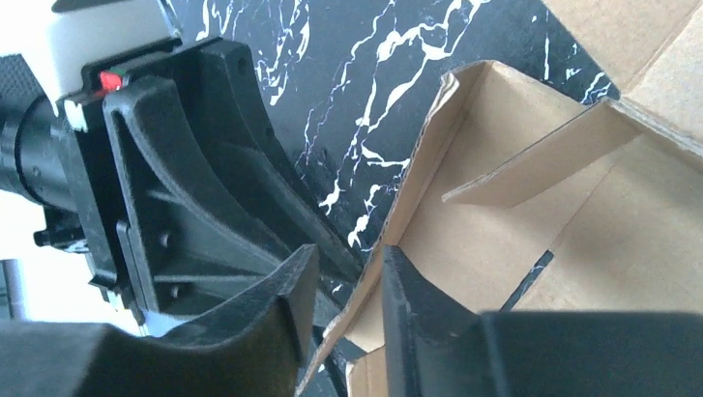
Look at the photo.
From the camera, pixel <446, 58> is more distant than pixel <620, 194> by 5.6 centimetres.
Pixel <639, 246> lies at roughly 15.4 centimetres from the camera.
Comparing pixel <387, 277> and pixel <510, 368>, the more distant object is pixel <387, 277>.
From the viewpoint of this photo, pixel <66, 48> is 14.1 centimetres away.
